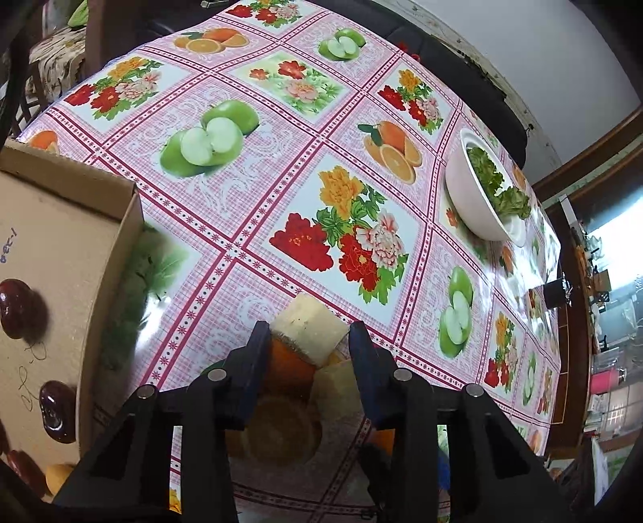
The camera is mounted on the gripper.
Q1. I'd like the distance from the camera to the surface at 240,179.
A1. 14.9 cm

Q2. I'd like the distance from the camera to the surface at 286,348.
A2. 12.9 cm

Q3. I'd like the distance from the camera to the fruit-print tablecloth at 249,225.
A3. 14.3 cm

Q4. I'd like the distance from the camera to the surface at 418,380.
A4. 6.8 cm

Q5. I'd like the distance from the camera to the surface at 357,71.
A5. 23.7 cm

